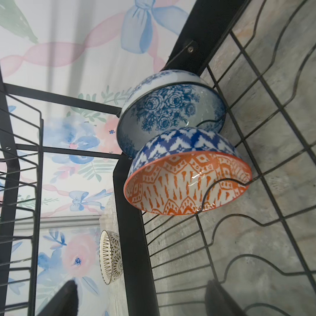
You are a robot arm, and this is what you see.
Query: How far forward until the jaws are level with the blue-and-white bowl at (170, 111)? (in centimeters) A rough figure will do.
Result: Around 20cm.
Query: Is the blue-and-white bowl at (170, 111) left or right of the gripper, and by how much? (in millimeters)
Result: Right 41mm.
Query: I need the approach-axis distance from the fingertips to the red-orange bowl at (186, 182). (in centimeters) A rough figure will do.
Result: Around 15cm.
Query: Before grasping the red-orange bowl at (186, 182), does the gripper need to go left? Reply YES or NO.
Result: NO.
